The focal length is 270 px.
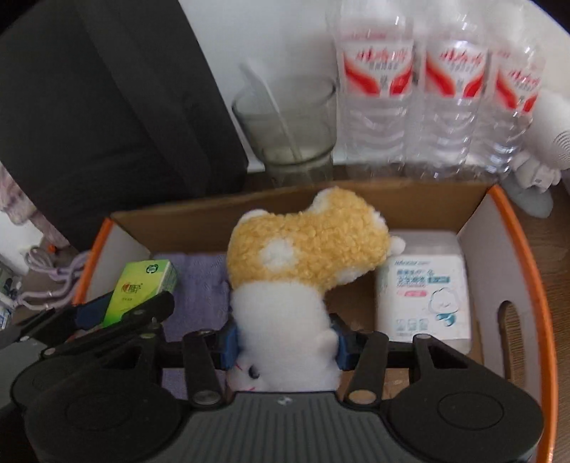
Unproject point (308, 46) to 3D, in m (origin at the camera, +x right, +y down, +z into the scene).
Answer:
(0.019, -0.180, 0.174)

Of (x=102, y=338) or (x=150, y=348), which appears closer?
(x=150, y=348)

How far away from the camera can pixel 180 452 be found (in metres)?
0.04

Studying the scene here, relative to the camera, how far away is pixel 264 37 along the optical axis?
17.0cm

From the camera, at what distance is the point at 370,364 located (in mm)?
72

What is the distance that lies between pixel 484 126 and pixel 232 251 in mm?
226

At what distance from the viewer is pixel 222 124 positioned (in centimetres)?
22.9

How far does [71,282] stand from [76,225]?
0.07m

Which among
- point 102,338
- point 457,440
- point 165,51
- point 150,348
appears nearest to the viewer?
point 457,440

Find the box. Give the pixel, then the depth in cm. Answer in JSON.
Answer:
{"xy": [513, 249], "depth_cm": 12.1}

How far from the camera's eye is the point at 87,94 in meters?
0.11

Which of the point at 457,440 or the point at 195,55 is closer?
the point at 457,440

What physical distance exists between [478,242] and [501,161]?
111mm

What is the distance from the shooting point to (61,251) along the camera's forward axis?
32.6cm

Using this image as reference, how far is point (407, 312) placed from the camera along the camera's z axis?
139mm

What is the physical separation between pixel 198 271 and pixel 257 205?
0.08 metres

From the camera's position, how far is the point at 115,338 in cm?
10.9

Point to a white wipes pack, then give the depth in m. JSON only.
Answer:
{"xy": [424, 288], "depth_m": 0.143}

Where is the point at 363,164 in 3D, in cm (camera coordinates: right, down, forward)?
(7.1, -8.4, 22.5)

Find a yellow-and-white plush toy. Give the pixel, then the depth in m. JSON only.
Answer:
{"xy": [306, 249], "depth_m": 0.143}

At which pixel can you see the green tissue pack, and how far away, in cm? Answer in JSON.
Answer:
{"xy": [145, 288], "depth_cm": 18.0}
